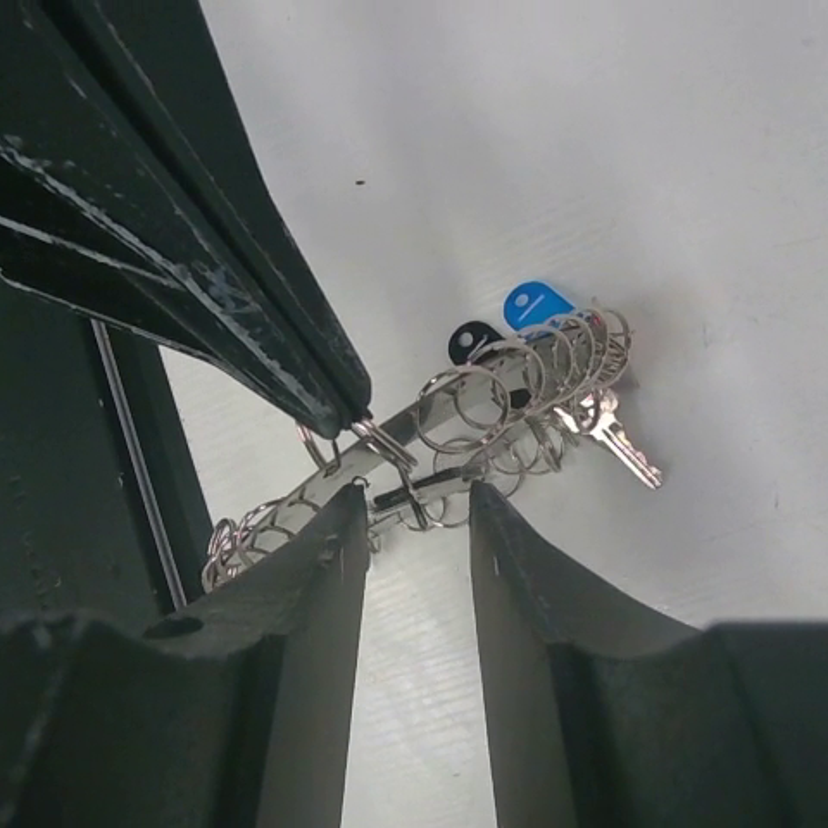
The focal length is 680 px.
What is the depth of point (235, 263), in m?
0.104
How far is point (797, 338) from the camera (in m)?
0.250
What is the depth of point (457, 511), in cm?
27.6
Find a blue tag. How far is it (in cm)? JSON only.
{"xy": [533, 302], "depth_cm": 27.1}
